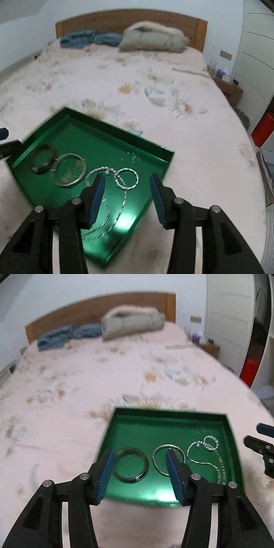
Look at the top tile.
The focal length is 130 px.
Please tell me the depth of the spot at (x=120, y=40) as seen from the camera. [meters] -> Approximately 0.932 meters.
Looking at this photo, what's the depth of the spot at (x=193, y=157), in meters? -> Close to 0.252 meters.
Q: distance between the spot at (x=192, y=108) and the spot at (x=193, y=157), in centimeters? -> Estimated: 19.9 centimeters.
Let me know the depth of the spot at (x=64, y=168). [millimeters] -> I'd say 216 millimeters.
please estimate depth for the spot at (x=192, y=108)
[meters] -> The depth is 0.386 meters.
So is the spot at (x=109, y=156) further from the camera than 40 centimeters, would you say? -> no
